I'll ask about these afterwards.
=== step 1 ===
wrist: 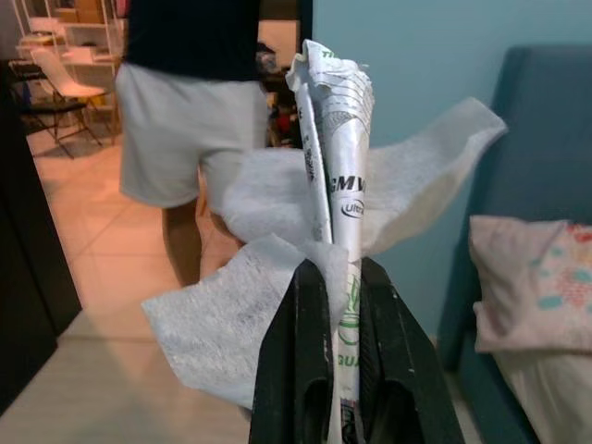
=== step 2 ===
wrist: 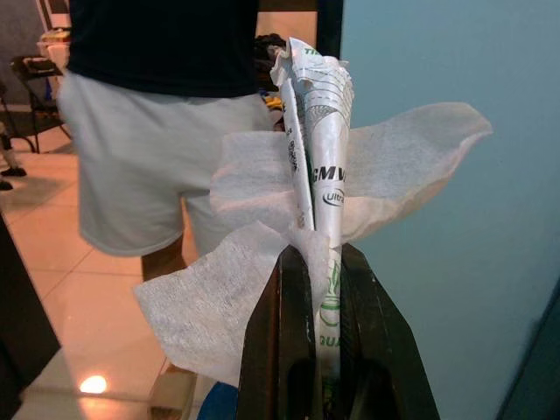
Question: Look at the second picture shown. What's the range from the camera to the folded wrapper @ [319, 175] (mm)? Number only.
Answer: 98

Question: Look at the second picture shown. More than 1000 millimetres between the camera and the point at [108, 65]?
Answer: nope

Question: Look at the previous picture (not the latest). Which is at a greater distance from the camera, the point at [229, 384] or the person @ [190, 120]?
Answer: person @ [190, 120]

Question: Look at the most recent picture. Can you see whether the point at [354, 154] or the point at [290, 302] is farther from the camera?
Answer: point at [354, 154]

